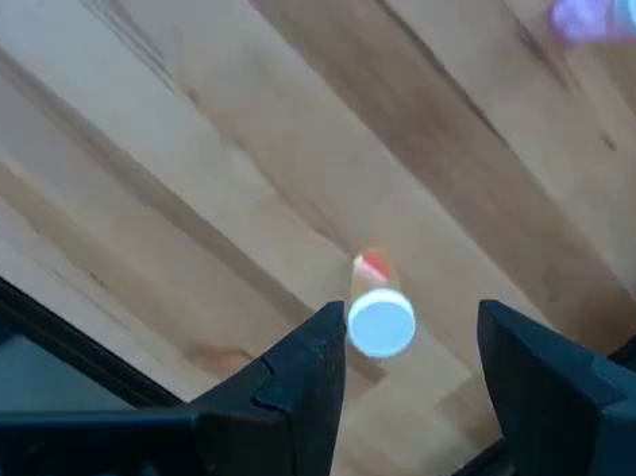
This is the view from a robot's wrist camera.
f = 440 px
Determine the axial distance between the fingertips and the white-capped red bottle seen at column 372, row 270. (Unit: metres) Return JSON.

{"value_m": 0.098}

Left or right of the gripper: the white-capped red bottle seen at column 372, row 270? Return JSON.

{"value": "left"}

